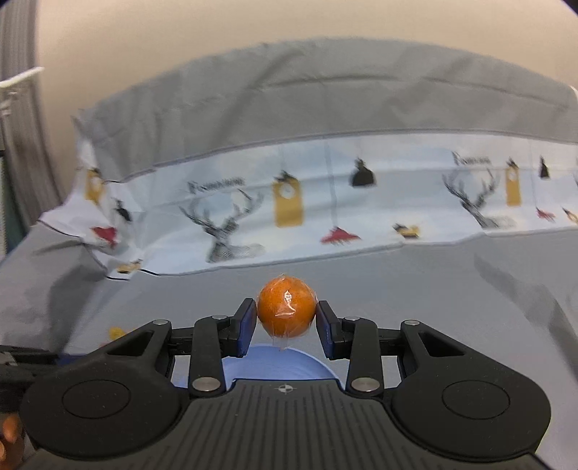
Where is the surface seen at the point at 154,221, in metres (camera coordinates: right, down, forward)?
(-0.326, -0.053, 0.609)

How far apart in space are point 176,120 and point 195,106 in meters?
0.05

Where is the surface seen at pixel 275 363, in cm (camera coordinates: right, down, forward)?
(-1.4, 14.7, 30.6)

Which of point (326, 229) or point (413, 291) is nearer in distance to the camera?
point (413, 291)

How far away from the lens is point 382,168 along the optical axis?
0.55m

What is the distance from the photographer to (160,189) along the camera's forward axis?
583mm

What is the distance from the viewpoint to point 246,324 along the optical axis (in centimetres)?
10.8

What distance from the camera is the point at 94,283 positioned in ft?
1.53

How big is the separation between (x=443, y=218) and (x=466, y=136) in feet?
0.72

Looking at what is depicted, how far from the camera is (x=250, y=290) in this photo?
1.478 ft

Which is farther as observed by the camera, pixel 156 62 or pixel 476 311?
pixel 156 62

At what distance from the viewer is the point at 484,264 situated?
1.273 ft

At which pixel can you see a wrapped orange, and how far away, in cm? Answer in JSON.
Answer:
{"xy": [286, 306], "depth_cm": 12.9}

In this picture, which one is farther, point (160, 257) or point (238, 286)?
point (160, 257)

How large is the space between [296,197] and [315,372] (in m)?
0.39

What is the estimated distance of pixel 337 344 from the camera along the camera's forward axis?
9.3cm

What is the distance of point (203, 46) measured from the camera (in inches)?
21.91

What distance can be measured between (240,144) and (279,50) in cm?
24.2
